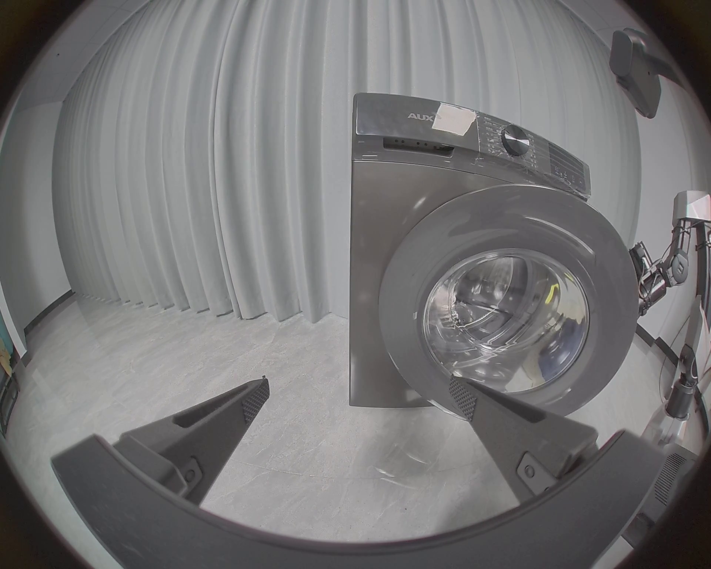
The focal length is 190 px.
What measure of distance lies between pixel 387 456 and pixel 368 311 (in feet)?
1.516

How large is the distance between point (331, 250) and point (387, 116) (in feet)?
2.245

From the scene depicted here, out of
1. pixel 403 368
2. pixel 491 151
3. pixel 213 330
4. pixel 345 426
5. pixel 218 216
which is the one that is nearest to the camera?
pixel 491 151

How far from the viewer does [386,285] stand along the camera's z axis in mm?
352

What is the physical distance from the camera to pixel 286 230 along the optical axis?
0.883 metres

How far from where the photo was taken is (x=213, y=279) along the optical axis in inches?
36.34

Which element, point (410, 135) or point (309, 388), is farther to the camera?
point (309, 388)

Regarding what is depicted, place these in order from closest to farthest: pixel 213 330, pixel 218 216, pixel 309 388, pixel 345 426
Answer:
1. pixel 345 426
2. pixel 309 388
3. pixel 218 216
4. pixel 213 330

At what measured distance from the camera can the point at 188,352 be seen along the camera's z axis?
0.750m

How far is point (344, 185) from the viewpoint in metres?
0.742

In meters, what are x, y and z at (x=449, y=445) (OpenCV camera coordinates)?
(0.299, 0.513, 0.464)

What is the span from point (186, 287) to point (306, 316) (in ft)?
2.576

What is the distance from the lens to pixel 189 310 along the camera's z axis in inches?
41.81

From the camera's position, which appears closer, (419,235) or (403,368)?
(419,235)

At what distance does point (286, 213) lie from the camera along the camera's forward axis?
85.0 centimetres

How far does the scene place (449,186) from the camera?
0.954 feet

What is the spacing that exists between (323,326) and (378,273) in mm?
727

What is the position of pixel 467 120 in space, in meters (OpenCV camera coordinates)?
(0.192, -0.278, 0.235)

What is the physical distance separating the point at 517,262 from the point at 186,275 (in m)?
1.489

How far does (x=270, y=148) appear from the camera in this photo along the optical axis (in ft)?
2.270

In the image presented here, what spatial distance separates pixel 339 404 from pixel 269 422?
25.1 centimetres

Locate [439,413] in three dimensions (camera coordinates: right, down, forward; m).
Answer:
(0.296, 0.459, 0.570)

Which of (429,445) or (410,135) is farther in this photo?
(429,445)
